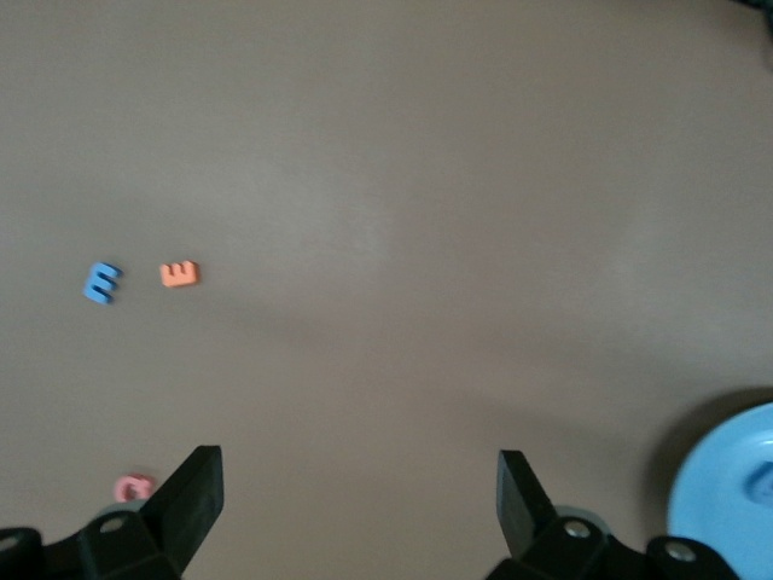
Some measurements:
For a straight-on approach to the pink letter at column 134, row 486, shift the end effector 238 millimeters to the left and 148 millimeters down.
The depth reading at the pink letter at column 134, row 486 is 451 millimeters.
